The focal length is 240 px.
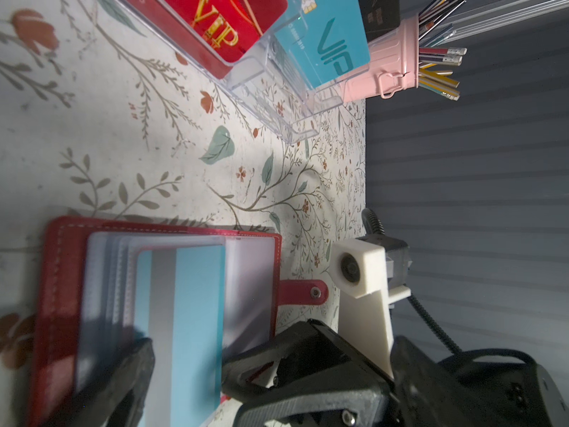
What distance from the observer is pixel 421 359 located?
81 millimetres

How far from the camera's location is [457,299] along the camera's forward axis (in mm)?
616

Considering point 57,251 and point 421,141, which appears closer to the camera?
point 57,251

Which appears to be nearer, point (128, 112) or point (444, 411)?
point (444, 411)

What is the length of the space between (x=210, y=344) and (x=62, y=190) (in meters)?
0.10

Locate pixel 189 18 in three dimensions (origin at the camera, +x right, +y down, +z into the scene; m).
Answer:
(-0.046, -0.088, 0.114)

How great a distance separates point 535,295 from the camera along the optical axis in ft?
1.82

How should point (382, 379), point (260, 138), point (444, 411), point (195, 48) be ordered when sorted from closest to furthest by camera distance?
1. point (444, 411)
2. point (195, 48)
3. point (382, 379)
4. point (260, 138)

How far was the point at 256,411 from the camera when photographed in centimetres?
11.9

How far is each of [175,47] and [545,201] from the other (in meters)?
0.75

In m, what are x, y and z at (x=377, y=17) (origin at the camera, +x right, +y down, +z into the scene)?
(0.071, -0.142, 0.190)

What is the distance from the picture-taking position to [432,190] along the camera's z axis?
0.64 metres

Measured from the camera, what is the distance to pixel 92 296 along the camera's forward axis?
0.08 meters

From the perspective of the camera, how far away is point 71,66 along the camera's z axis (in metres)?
0.08

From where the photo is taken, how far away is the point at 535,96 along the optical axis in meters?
0.55

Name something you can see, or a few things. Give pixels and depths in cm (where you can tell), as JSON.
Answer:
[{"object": "clear sleeve", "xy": [249, 281]}, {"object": "card holder", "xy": [57, 281], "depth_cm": 7.5}, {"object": "light-blue credit card", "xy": [194, 296], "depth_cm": 11.8}]

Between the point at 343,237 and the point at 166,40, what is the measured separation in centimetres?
38.7

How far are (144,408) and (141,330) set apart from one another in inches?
1.21
